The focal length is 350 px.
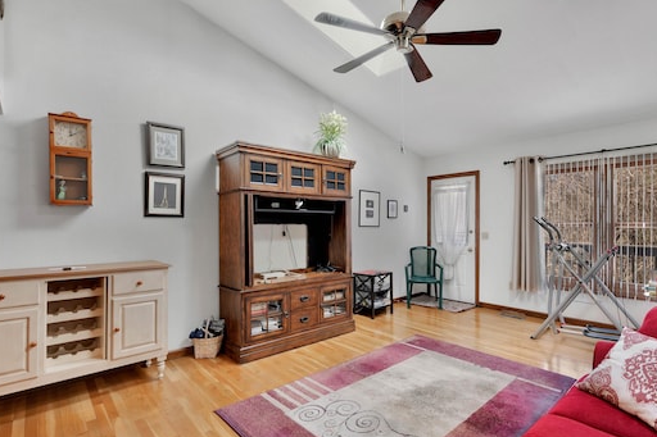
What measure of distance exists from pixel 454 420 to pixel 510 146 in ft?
12.9

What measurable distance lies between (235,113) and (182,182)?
3.13 feet

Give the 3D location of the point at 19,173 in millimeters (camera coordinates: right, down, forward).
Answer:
(-2315, -339, 2801)

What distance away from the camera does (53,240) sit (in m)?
2.89

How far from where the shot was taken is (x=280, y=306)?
3.55m

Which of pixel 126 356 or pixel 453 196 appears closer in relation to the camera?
pixel 126 356

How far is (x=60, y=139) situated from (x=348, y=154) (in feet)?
10.1

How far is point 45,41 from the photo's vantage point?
2.91 meters

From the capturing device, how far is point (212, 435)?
84.7 inches

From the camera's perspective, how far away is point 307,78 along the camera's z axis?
4307 mm

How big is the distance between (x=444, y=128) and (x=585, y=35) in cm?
213

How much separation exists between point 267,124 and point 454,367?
320 cm

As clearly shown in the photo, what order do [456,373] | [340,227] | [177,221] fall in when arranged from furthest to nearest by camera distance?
1. [340,227]
2. [177,221]
3. [456,373]

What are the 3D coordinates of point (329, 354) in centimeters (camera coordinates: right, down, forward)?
(2, 133, 339)

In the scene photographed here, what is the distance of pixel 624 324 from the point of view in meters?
3.72

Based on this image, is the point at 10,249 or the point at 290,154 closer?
the point at 10,249

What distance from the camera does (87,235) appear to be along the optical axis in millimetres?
3023

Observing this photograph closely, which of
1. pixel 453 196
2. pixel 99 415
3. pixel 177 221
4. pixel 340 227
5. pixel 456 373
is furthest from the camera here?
pixel 453 196

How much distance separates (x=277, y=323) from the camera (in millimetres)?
3512

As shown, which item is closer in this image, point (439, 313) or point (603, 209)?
point (603, 209)

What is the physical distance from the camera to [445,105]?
13.7ft

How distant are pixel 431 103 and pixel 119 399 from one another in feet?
13.9

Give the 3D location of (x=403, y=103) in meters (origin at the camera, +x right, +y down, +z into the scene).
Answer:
(0.97, -1.46, 4.34)
